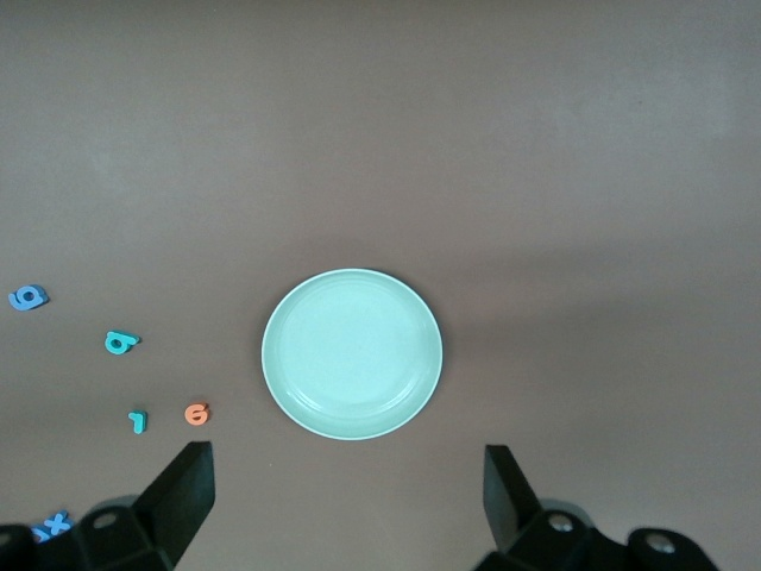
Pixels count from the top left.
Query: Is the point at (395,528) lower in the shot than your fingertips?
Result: Yes.
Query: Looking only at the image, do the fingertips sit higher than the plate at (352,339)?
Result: No.
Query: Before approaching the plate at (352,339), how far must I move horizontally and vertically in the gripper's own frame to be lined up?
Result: Move 2.1 centimeters to the left and 4.1 centimeters down.
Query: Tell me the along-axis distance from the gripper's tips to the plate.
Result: Still 35.8 centimeters.
